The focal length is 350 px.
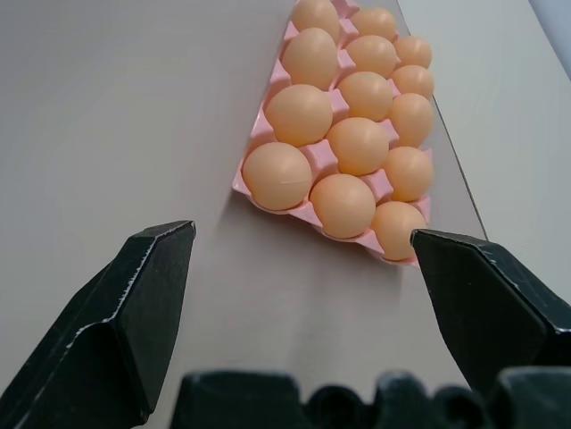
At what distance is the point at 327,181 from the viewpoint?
8.41 inches

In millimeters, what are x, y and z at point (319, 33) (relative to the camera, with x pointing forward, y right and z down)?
(244, 27, -126)

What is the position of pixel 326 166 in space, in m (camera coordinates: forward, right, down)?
(0.220, 0.028, -0.029)

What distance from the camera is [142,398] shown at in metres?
0.065

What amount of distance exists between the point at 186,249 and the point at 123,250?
2.8 centimetres

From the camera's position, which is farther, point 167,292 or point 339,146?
point 339,146

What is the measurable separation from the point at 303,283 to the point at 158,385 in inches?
5.64

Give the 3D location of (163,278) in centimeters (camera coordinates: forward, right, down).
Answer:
(7.6, -2.5, 1.4)

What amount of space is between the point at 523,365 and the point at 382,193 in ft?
0.583

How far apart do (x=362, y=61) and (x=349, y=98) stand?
4.6cm

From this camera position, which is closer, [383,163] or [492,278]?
[492,278]

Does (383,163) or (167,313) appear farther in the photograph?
(383,163)

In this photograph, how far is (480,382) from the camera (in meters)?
0.072

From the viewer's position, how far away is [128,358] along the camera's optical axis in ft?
0.197

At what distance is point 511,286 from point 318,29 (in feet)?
0.763

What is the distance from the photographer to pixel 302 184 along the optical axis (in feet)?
0.642

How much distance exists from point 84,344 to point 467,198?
0.335 meters

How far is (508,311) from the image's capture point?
63 mm

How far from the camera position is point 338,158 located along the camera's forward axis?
0.750ft

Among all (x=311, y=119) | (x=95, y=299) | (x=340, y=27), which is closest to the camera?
(x=95, y=299)

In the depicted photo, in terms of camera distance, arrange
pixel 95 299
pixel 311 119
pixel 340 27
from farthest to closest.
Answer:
1. pixel 340 27
2. pixel 311 119
3. pixel 95 299

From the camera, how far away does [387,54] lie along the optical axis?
0.274 m

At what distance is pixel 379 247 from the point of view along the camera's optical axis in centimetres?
21.5
